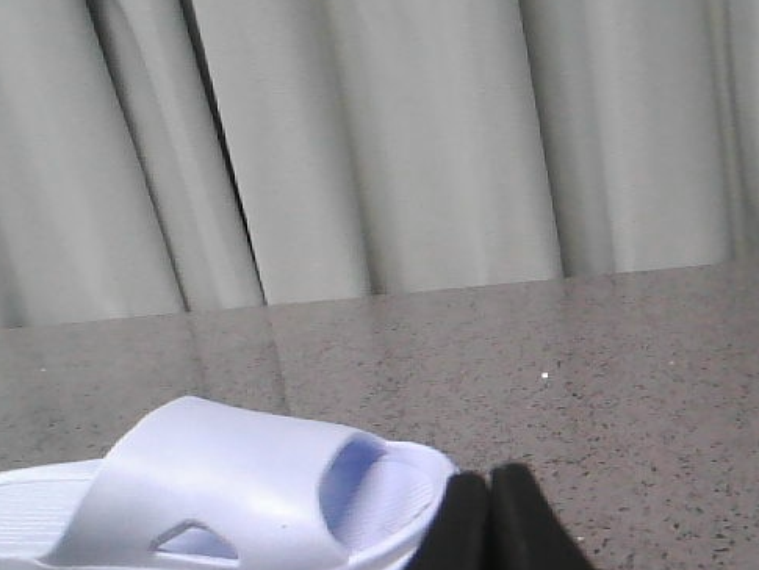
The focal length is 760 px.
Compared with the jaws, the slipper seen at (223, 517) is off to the left.
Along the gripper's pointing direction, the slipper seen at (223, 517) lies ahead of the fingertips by 12.7 centimeters.
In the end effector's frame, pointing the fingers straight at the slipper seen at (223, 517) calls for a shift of 9.1 centimeters to the left and 8.7 centimeters down.
